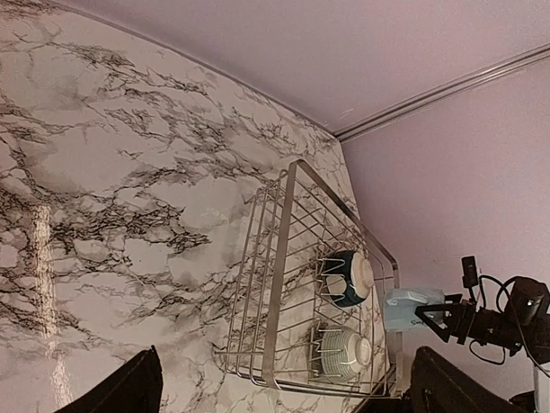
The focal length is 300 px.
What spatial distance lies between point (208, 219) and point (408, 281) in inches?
24.42

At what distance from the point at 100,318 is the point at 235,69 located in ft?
1.649

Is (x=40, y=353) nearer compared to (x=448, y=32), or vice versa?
(x=40, y=353)

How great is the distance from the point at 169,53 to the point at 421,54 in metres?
0.552

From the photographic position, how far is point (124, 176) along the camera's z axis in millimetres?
325

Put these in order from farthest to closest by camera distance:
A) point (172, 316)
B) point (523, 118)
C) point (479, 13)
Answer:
point (523, 118), point (479, 13), point (172, 316)

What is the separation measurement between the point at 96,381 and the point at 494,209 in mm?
871

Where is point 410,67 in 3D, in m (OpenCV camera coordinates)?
(0.330, -0.342, 0.644)

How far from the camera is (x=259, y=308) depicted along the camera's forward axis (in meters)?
0.425

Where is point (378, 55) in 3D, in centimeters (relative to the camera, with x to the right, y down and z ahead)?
(22.8, -33.6, 59.1)

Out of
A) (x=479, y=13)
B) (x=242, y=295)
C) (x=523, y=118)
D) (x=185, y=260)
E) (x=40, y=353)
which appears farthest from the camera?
(x=523, y=118)

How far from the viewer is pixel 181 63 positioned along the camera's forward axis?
0.457 m

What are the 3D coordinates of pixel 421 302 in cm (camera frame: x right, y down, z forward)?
(25.5, 16.7, 46.8)

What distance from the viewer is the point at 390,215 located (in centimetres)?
83.1

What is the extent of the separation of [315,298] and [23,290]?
471mm

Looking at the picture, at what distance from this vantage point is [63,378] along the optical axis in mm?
200

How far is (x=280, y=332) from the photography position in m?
0.448

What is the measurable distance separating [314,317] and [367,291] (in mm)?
109

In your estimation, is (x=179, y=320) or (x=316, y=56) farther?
(x=316, y=56)

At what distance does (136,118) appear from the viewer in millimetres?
359

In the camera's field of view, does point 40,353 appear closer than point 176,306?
Yes

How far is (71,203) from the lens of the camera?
26.4 centimetres

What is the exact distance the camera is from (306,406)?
432 millimetres
